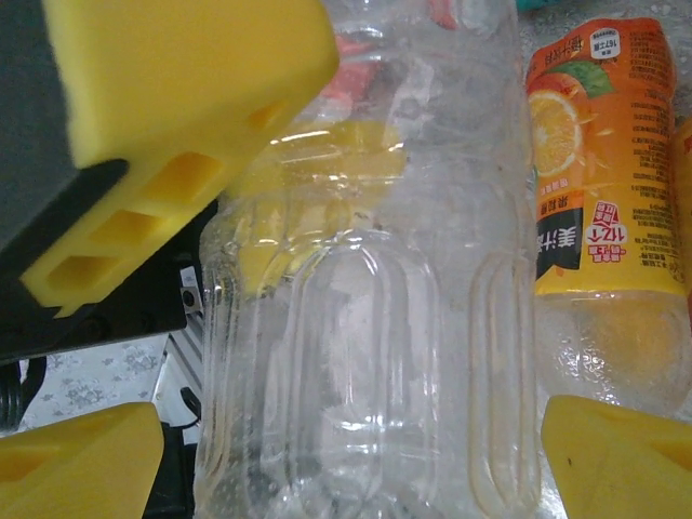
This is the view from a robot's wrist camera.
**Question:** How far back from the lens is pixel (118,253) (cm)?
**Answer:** It's roughly 6.8 cm from the lens.

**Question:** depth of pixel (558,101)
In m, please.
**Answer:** The depth is 0.190 m.

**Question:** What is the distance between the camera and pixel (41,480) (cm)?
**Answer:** 6.1 cm, roughly.

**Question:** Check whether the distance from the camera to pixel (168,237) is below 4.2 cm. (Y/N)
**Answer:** N

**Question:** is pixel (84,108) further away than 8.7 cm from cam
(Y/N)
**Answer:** N

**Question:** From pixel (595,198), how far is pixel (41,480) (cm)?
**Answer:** 19.4 cm or so.

